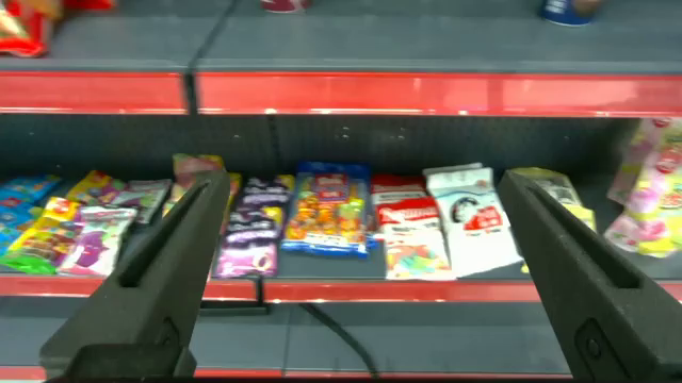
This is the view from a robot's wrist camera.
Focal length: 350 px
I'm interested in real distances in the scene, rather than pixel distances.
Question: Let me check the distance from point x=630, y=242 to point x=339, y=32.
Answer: 68.8 centimeters

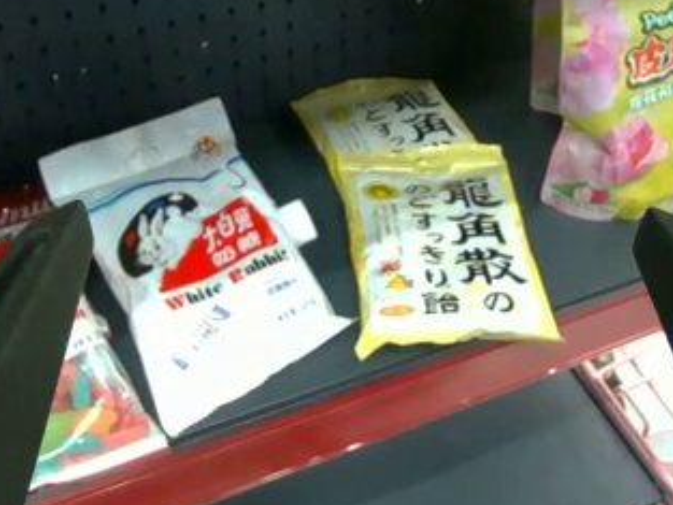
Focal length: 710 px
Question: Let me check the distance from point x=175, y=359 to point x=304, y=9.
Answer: 31.7 centimeters

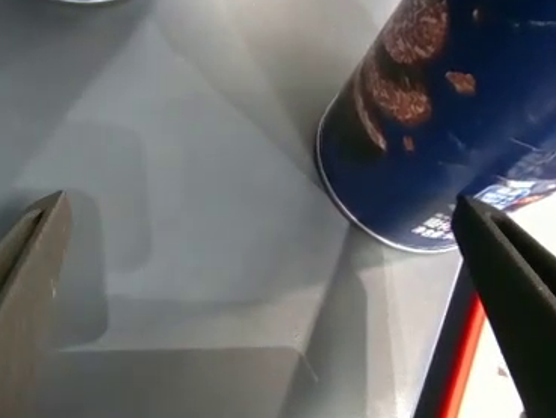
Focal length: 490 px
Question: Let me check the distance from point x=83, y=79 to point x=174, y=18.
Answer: 3.8 centimeters

